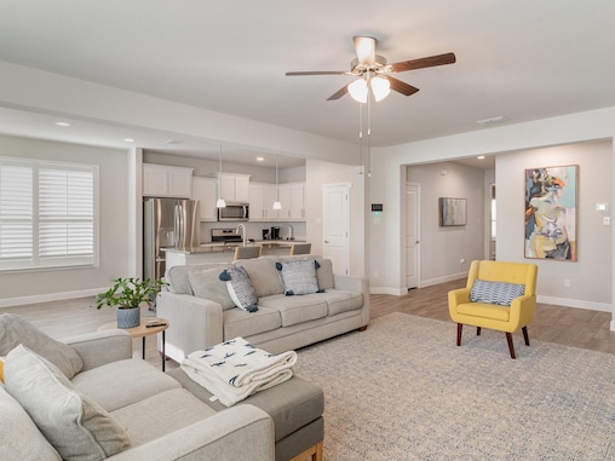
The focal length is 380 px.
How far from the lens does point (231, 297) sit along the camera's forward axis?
371 centimetres

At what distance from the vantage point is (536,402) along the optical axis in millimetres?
2619

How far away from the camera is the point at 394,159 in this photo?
21.1 ft

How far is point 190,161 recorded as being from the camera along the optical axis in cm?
765

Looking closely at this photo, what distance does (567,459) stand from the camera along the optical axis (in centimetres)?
200

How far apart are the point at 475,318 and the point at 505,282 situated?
56 centimetres

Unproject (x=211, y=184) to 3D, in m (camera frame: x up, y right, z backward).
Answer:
(0.94, -1.92, -7.83)

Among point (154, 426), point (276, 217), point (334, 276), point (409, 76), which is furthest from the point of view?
point (276, 217)

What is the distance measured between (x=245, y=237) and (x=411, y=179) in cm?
356

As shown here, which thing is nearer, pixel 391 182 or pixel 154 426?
pixel 154 426

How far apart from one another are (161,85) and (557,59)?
355cm

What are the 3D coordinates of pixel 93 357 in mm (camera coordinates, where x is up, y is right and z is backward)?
(-749, -1253, -2372)

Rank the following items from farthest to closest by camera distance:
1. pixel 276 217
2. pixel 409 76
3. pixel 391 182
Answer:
pixel 276 217 > pixel 391 182 > pixel 409 76

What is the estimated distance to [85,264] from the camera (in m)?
6.73

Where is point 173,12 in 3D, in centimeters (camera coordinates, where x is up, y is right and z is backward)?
(138, -83, -243)

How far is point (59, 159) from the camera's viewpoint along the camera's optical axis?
643 cm

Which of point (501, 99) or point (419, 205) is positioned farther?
point (419, 205)

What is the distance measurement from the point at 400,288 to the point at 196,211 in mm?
4030

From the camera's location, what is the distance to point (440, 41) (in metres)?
2.69

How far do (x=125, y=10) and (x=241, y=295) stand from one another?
2387mm

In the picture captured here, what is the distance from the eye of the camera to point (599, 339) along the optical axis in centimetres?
392

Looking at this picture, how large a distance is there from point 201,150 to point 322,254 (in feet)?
9.49

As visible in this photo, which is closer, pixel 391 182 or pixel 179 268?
pixel 179 268
